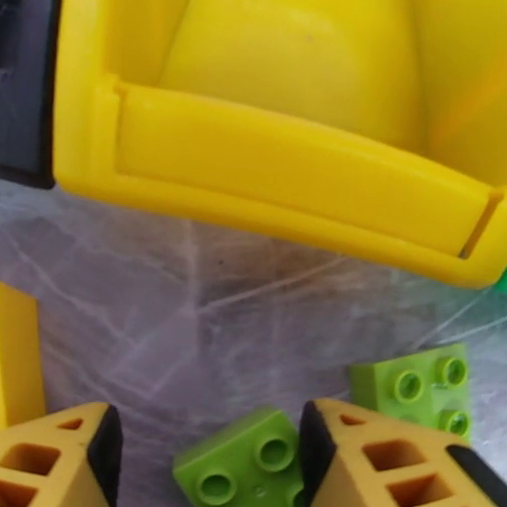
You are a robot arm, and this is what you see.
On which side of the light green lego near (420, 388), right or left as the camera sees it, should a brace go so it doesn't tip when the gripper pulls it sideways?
Left.
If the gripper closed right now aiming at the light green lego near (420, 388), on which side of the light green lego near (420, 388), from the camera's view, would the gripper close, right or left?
Left.
